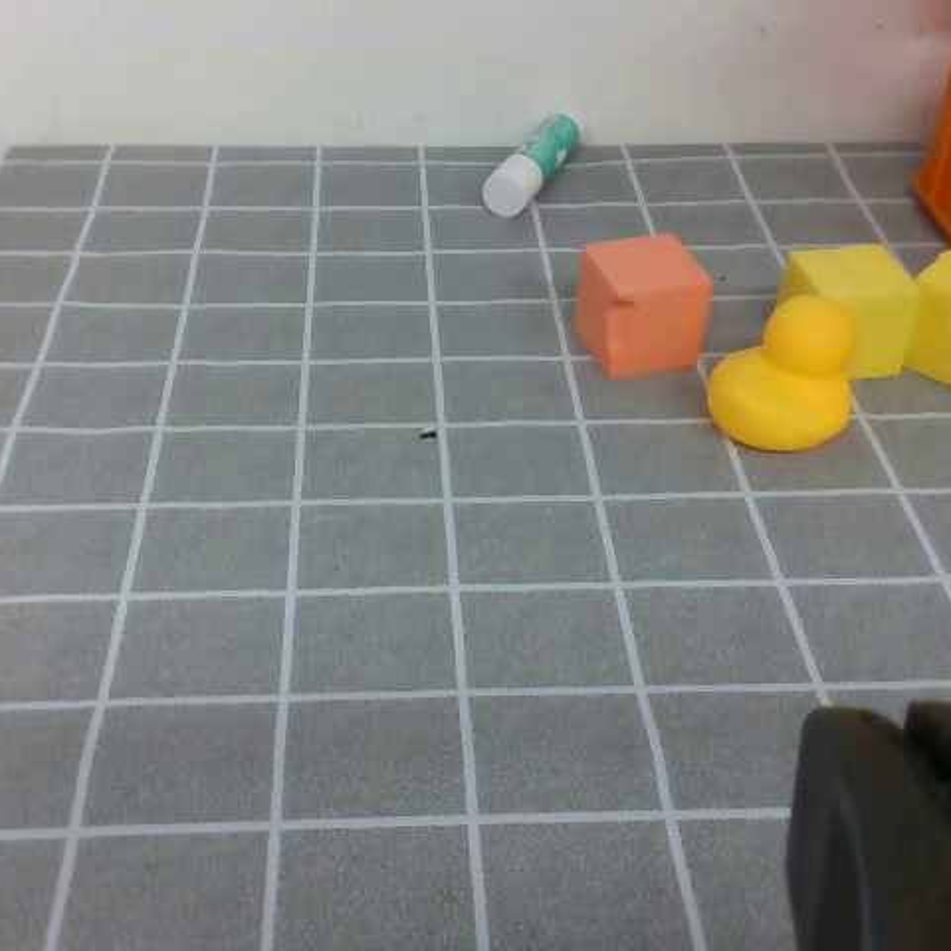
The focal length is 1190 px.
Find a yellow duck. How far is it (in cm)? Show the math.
Position in the image: (777, 395)
Edge pixels: (776, 451), (785, 302)
Size in pixels = sqrt((785 - 776)**2 + (451 - 302)**2) = 149 px
True size ~ 5.0 cm
Distance from the camera = focal length * true size / size in pixels = 1190 * 5.0 / 149 = 39.9 cm
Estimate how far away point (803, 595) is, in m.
0.362
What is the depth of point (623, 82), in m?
0.571
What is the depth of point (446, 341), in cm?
46.5
